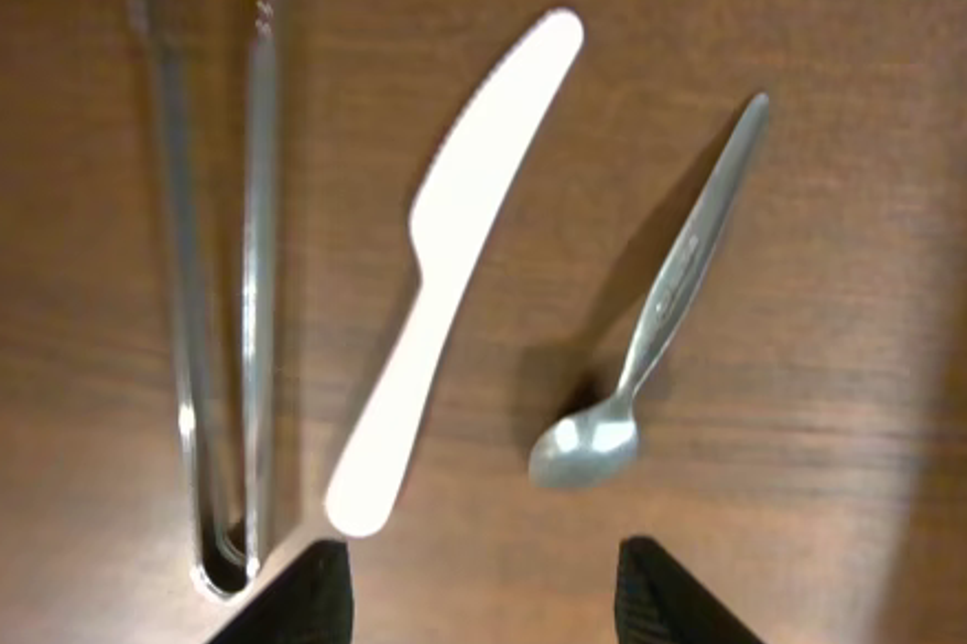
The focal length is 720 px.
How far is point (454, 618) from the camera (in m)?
0.255
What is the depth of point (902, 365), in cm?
20.3
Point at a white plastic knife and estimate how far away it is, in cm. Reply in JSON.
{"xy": [479, 157], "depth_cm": 20.1}
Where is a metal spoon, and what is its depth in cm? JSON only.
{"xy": [587, 448], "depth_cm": 21.9}
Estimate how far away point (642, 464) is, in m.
0.225
